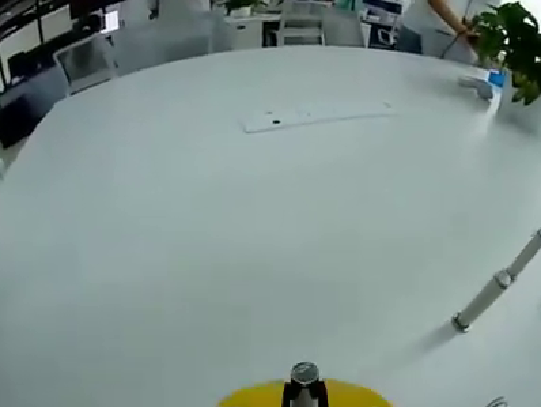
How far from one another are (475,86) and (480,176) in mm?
590

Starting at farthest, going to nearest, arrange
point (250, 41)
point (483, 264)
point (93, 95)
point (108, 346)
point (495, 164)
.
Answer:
point (250, 41) > point (93, 95) > point (495, 164) > point (483, 264) > point (108, 346)

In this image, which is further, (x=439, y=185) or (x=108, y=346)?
(x=439, y=185)

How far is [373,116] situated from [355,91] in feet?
0.397

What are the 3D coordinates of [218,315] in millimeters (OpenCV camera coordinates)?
(-37, 73, 180)

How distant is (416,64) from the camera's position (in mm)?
858

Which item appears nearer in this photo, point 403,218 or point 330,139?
point 403,218

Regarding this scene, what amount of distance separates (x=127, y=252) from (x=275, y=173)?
0.165 metres

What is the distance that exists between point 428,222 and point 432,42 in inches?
52.28

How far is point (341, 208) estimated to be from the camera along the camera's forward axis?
256mm

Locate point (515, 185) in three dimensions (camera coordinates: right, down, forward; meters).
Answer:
(0.343, -0.042, 0.301)

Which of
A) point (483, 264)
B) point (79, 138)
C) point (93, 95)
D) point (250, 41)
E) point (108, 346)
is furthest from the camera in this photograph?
point (250, 41)

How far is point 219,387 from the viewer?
0.142 metres

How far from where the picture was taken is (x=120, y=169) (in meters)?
0.327

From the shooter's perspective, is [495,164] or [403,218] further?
[495,164]

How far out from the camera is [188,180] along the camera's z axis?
0.297 m

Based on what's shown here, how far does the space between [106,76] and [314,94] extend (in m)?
1.946

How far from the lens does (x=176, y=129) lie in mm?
396

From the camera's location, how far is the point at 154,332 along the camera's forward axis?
0.559ft

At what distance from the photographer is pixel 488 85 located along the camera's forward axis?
61.0 cm

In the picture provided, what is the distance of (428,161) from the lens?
32.7cm

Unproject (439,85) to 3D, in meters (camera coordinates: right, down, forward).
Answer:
(0.456, -0.358, 0.666)

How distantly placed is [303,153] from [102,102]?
20.96 inches
